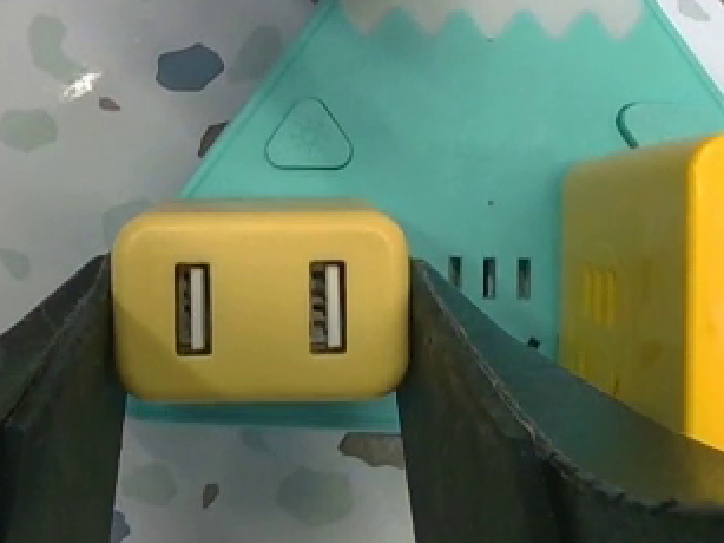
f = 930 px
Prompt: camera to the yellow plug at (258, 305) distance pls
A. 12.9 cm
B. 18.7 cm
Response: A. 12.9 cm

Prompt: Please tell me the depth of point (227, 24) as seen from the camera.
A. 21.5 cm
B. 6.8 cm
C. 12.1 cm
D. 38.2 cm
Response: A. 21.5 cm

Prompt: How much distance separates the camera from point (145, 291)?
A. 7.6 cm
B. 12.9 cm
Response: B. 12.9 cm

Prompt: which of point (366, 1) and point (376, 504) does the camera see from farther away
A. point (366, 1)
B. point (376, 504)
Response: B. point (376, 504)

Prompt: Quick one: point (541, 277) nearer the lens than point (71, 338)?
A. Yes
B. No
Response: B. No

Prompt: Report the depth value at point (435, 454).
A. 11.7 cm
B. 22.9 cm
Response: A. 11.7 cm

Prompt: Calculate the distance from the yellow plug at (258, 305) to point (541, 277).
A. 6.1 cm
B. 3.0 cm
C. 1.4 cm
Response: A. 6.1 cm

